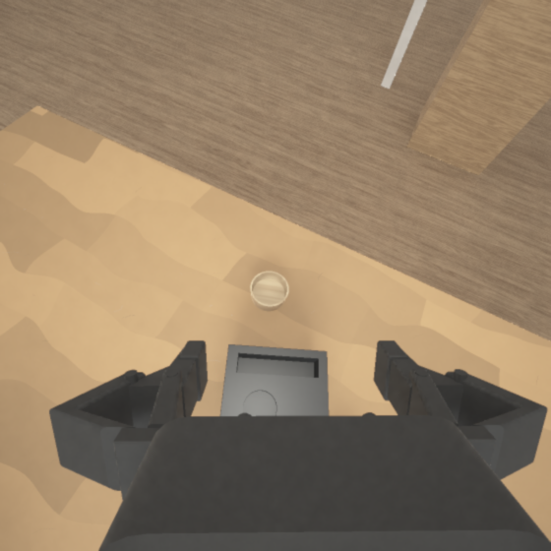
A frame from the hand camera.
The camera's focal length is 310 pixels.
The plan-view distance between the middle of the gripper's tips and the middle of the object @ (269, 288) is 4 inches.
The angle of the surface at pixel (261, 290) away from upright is 90°.
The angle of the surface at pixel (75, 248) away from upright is 90°.
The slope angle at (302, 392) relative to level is 0°.
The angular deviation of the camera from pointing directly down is 27°.
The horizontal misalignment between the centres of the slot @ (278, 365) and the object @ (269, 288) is 3 inches.
